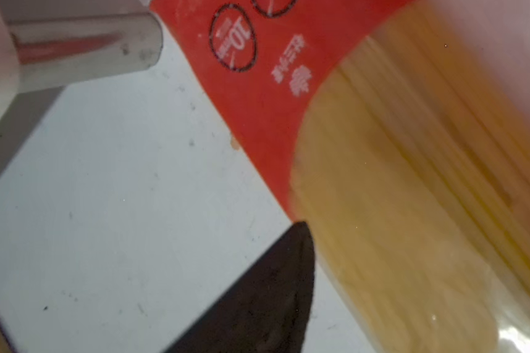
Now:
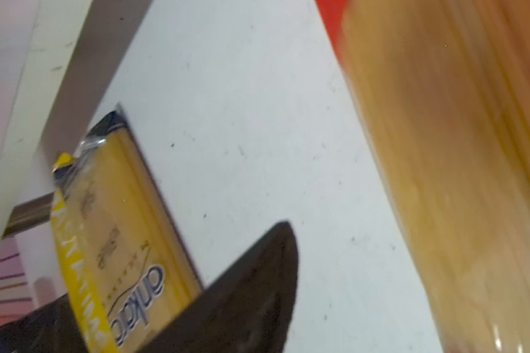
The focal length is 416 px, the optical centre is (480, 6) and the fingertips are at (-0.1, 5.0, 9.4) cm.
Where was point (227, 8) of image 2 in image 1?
[124, 155]
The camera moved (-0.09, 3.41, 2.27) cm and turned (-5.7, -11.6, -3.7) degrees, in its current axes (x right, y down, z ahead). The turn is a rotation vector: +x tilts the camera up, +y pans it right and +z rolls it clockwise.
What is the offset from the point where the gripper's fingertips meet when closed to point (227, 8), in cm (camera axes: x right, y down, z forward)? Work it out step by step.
In image 1: (124, 155)
Lens distortion: small, but non-square pixels can throw off triangulation
Depth: about 20.9 cm
Right of the camera = (x - centre x) * depth / focal length = (227 - 480) * 20.9 / 416 = -12.7 cm
Down from the camera = (y - centre y) * depth / focal length = (8 - 6) * 20.9 / 416 = 0.1 cm
From the fingertips = (right, down, depth) - fingertips = (-12.7, 0.1, 20.9) - (-0.1, 5.0, 9.4) = (-12.6, -4.9, 11.5) cm
Is that point where the fingertips would close? no
